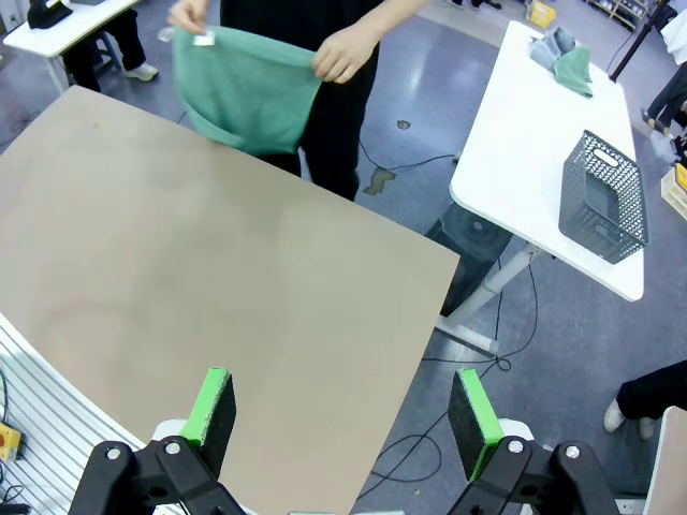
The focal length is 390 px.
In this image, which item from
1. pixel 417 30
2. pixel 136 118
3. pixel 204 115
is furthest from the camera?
pixel 417 30

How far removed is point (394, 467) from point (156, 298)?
1168 millimetres

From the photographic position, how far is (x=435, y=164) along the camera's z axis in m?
2.085

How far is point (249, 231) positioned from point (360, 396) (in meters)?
0.372

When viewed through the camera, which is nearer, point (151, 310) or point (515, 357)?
point (151, 310)

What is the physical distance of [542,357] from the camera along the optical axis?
5.407 feet

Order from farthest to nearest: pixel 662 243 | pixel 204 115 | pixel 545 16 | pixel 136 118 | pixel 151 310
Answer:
pixel 545 16
pixel 662 243
pixel 136 118
pixel 204 115
pixel 151 310

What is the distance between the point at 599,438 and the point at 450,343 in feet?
3.148

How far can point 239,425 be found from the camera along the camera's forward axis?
0.576 m

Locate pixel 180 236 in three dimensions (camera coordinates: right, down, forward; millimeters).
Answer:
(-321, -57, 711)

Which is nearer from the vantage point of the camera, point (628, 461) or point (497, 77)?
point (497, 77)

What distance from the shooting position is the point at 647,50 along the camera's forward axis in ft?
13.202

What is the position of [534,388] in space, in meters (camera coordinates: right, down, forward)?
(0.869, 0.566, 1.575)

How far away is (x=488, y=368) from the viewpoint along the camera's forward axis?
160.0 cm

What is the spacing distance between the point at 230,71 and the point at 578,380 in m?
1.916

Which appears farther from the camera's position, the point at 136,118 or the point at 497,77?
the point at 497,77

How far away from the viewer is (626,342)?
5.696ft

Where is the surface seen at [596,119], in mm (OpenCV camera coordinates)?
(900, -524, 1112)

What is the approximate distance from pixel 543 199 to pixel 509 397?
40.45 inches

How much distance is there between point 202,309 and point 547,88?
1.295 meters

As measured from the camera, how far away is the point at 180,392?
0.585m

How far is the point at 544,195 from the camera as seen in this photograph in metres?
0.892

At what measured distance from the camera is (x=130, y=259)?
0.676 meters
